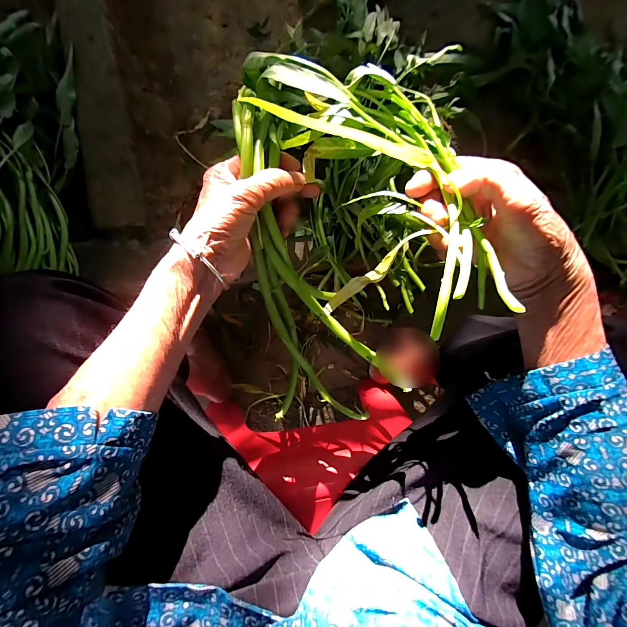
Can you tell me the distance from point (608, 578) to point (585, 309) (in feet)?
0.599

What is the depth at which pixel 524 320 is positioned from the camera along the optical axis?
0.827 ft

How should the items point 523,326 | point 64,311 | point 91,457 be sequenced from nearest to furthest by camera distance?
point 91,457
point 64,311
point 523,326

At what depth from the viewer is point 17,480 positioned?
17.4 cm

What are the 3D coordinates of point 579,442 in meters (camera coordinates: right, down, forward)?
(0.195, 0.095, 0.229)

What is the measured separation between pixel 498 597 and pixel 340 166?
55.4 centimetres

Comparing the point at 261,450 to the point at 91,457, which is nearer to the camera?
the point at 91,457

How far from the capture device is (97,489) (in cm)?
18.9

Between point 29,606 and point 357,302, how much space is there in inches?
24.05

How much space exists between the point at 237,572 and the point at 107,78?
2.299 feet

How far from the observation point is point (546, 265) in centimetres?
22.4

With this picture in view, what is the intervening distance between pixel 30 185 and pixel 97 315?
0.356 m

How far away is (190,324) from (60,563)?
0.495 ft

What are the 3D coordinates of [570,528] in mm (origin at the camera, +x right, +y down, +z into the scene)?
(197, 165, 240)

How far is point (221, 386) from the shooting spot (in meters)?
0.634

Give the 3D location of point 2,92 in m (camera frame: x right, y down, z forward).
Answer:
(-0.445, -0.316, 0.447)

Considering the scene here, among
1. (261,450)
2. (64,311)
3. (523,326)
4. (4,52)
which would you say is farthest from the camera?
(4,52)

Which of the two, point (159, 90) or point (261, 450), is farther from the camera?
point (159, 90)

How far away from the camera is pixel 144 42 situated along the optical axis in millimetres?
558

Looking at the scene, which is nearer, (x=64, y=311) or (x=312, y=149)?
(x=64, y=311)

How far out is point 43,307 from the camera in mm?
215

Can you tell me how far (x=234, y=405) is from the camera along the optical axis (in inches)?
24.56

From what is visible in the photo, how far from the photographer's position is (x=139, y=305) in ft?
0.720
